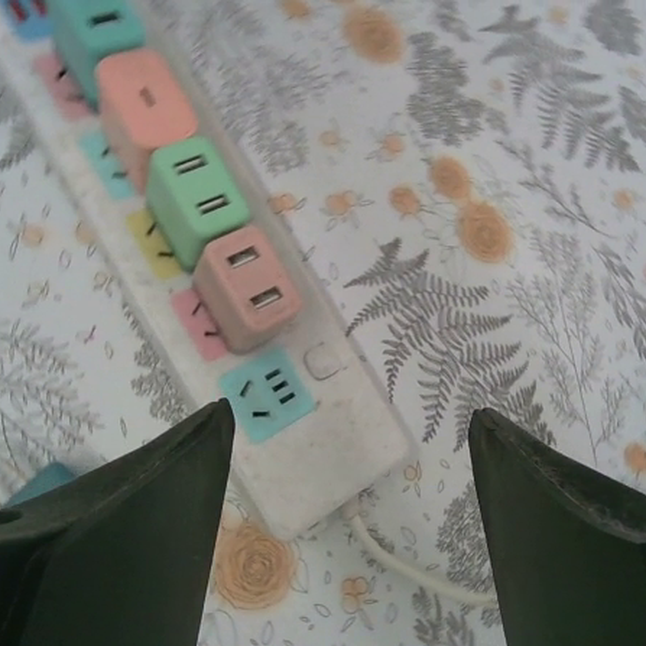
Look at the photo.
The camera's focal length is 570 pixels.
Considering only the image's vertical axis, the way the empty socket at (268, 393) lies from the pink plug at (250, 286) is down.
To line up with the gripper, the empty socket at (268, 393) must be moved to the right in this image.
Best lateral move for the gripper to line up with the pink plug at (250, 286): left.
